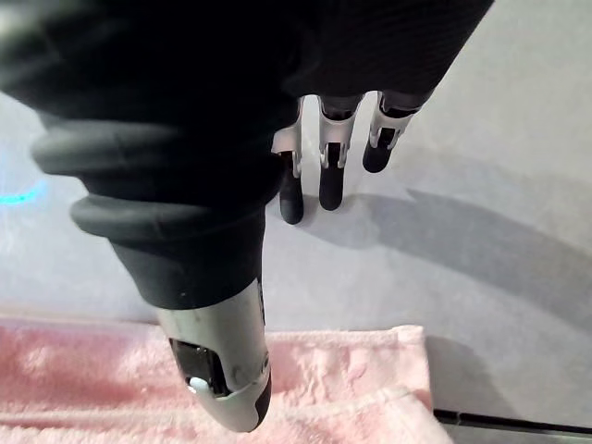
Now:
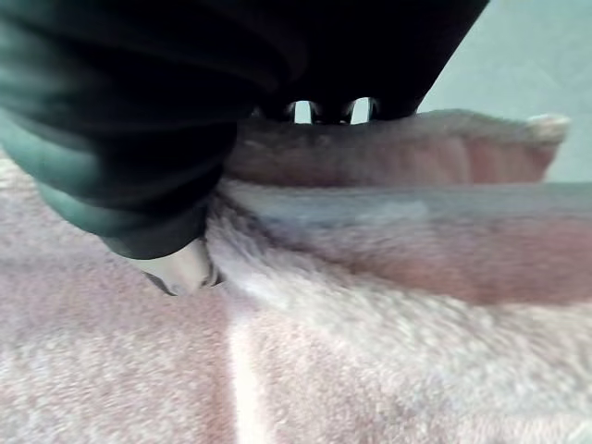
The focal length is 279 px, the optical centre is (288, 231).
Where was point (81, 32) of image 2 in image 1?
on the gripper
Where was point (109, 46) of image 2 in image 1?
on the gripper
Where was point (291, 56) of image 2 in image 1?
on the gripper
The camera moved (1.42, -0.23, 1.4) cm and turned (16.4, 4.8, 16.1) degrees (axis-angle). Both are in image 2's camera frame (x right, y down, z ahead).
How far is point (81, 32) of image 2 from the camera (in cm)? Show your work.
In image 1: it moves with the camera, so can't triangulate
Depth by eye ~ 3.3 cm
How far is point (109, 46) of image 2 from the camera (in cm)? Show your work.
In image 1: it moves with the camera, so can't triangulate
Depth by eye ~ 3.6 cm
